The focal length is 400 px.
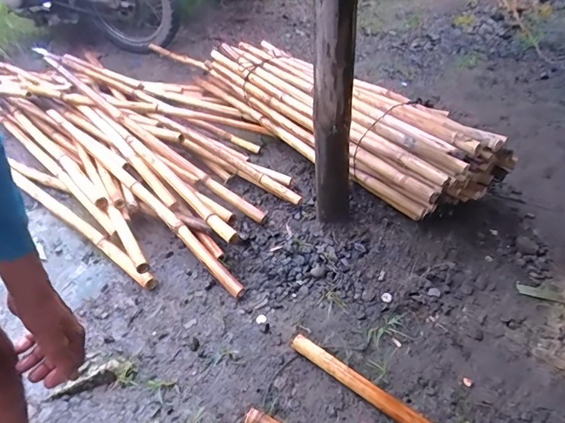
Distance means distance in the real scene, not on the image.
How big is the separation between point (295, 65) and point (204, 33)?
1293 millimetres

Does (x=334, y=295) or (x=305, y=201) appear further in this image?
(x=305, y=201)

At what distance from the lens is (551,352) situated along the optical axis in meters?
0.837

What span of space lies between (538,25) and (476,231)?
1669mm

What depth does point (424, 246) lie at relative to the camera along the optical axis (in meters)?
1.071

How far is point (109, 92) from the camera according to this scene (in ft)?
5.403

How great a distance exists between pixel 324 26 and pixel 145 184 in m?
0.707

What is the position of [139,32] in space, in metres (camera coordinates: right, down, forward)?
(-0.806, -1.010, 2.252)

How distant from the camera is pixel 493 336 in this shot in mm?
872

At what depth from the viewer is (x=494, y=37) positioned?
2255 mm

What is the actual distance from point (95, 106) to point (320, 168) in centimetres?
91.1

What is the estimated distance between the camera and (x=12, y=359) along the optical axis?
0.539 metres

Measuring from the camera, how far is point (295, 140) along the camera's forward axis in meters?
1.338

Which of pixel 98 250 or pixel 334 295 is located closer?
pixel 334 295

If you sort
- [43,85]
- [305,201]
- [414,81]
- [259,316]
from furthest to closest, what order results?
[414,81], [43,85], [305,201], [259,316]

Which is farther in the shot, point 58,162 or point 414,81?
point 414,81

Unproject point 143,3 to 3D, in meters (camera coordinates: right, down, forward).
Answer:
(-0.711, -1.065, 2.039)

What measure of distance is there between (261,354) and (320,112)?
556mm

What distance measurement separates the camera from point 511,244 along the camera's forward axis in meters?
1.074

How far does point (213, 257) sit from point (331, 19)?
24.51 inches

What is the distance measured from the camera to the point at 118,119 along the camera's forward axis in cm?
135.7

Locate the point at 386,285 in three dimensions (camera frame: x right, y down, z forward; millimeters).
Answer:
(254, 182, 978)

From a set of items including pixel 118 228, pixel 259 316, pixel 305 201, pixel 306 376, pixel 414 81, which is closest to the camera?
pixel 306 376
